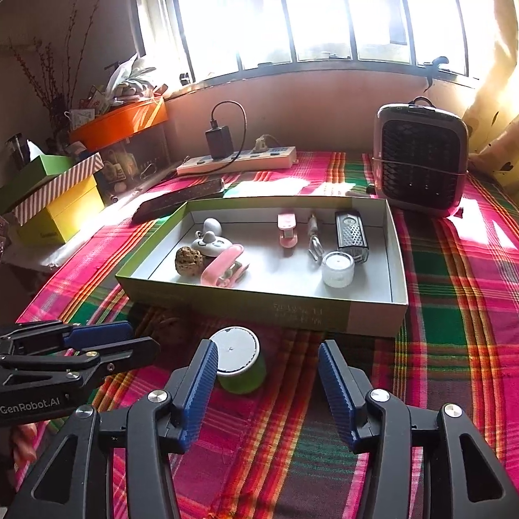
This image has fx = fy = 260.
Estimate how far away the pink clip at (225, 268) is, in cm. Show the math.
True span ≈ 2.8 cm
Opposite edges: (215, 258), (237, 280)
Span in pixels = sqrt((237 - 215)^2 + (280 - 258)^2) = 31 px
Distance = focal length * true span / span in pixels = 260 * 2.8 / 31 = 23.5 cm
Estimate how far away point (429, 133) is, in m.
0.204
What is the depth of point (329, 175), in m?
0.404
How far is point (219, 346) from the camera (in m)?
0.150
